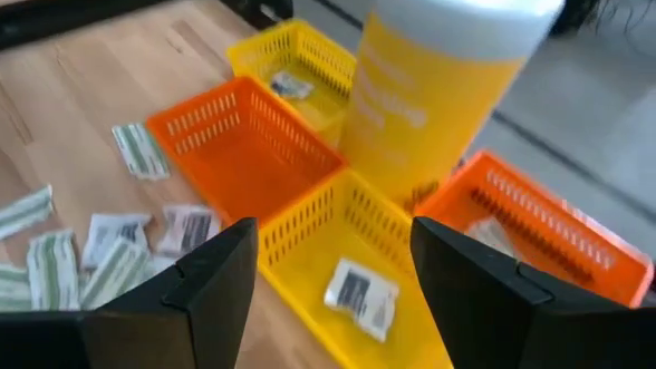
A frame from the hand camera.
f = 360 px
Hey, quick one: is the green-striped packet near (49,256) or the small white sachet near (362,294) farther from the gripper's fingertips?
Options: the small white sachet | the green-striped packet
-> the green-striped packet
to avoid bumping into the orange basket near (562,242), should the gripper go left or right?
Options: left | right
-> left
